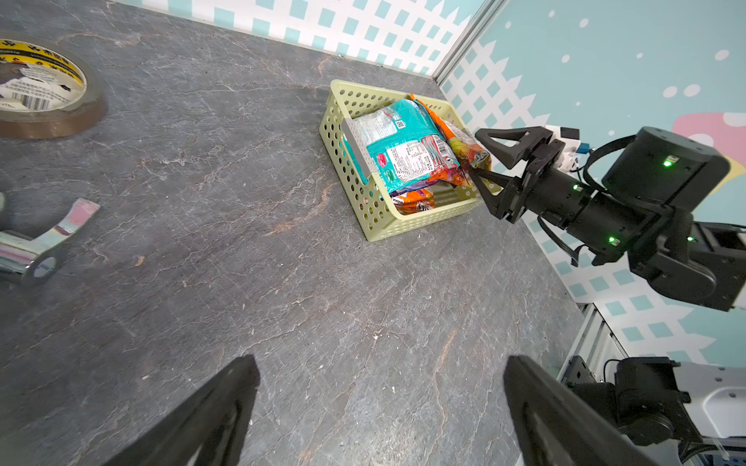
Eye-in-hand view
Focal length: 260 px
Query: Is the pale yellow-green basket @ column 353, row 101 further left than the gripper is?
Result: yes
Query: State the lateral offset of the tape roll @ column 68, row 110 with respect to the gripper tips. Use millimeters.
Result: 274 mm to the left
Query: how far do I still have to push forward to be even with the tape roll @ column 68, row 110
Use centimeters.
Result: approx. 18.8 cm
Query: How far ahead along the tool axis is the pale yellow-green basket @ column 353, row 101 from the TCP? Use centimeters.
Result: approx. 37.4 cm
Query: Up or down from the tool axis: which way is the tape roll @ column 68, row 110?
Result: up
